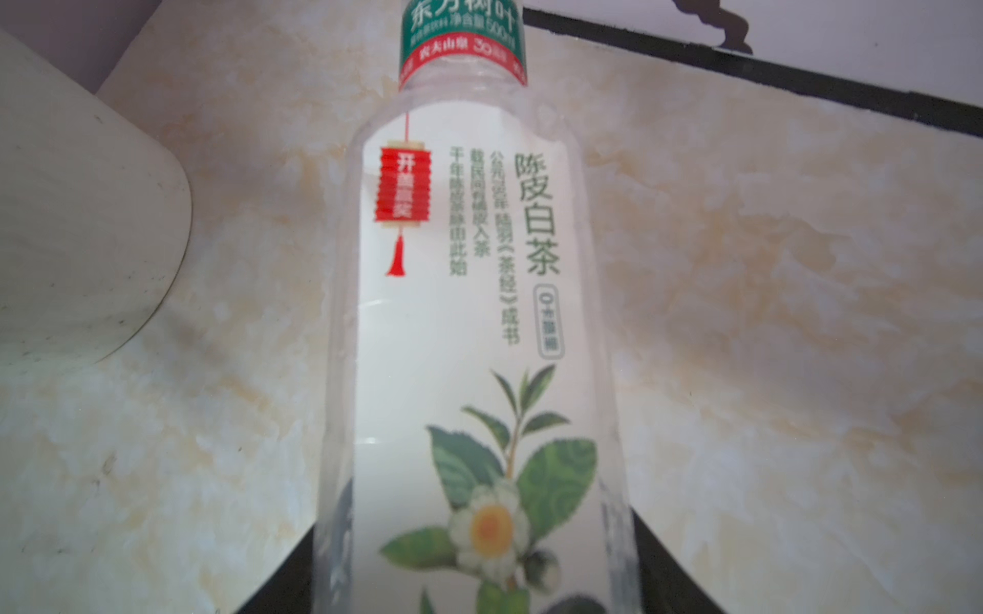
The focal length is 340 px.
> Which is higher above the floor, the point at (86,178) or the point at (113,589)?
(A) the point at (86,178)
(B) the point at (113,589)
(A)
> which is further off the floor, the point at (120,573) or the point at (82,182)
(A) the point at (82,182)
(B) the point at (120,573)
(A)
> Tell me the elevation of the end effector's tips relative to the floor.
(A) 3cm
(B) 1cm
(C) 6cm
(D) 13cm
(D)
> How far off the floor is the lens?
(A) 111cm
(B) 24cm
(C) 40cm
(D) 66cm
(B)
